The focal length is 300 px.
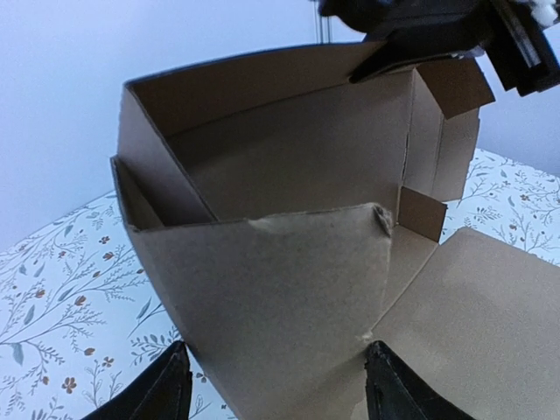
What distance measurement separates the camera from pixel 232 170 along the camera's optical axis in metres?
0.130

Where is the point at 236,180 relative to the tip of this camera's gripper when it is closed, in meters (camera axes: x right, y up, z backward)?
(-0.019, 0.064, -0.041)

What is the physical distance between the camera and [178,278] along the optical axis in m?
0.070

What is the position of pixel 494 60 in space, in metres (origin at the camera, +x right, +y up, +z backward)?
(0.092, 0.061, -0.094)

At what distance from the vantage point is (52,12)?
0.294 m

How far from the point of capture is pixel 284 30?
2.039 ft

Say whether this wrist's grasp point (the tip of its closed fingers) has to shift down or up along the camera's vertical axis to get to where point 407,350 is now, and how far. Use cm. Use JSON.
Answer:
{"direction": "down", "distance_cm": 6.3}

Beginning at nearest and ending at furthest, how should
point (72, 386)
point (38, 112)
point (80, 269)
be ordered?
1. point (72, 386)
2. point (80, 269)
3. point (38, 112)

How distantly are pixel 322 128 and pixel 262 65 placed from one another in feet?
0.243

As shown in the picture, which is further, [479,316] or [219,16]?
[219,16]

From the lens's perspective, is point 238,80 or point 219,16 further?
point 219,16

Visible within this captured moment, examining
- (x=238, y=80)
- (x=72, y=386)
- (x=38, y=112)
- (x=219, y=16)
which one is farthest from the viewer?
(x=219, y=16)

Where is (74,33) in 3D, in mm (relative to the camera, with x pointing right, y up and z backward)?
(-314, 265, -335)

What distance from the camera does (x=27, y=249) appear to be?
35.1 cm

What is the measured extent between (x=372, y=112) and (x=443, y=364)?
19.9 centimetres

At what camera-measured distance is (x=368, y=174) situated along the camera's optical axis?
228 mm

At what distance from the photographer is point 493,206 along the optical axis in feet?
1.127

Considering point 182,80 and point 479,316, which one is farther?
point 479,316

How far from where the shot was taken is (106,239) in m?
0.361

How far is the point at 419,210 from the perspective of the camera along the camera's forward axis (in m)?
0.302

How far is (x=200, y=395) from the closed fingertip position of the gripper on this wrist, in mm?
144

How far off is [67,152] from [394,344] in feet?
1.684

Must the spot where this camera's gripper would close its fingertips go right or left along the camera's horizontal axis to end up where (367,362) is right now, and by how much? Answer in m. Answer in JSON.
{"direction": "right", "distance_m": 0.031}

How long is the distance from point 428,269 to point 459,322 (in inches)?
2.75

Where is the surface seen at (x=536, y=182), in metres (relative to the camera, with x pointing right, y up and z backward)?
(0.452, 0.040, -0.384)

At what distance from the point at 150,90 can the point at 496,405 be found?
277 mm

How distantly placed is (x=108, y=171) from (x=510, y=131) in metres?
0.790
